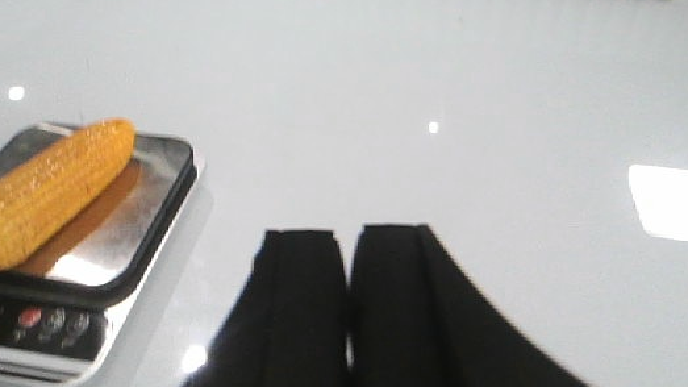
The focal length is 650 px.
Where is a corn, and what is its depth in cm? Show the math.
Location: (19, 212)
Opposite edges: (21, 164), (69, 220)
Apparent size = sqrt((69 - 21)^2 + (220 - 164)^2) = 74 px
True size ≈ 4.5 cm
Depth = focal length * true size / apparent size = 650 * 4.5 / 74 = 39.5 cm
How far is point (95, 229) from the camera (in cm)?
41.2
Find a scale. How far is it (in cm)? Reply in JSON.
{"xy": [40, 324], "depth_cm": 36.9}
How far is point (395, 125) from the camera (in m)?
0.581
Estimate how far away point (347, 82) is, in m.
0.639
